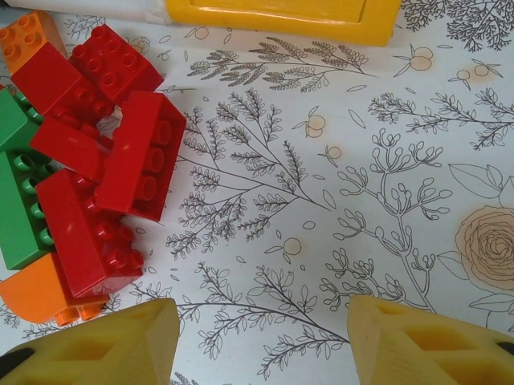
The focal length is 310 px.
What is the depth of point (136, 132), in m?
0.158
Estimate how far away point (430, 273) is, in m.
0.147
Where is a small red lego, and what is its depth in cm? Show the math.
Pixel: (120, 71)
Endpoints: (98, 86), (133, 48)
Span in pixels = sqrt((133 - 98)^2 + (86 - 48)^2) = 52 px
Real span ≈ 3.0 cm
Depth = focal length * real span / span in pixels = 310 * 3.0 / 52 = 17.9 cm
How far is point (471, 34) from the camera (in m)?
0.171
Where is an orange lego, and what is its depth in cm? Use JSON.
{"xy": [36, 294], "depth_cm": 14.7}
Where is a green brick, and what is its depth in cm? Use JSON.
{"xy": [26, 240], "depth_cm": 15.5}
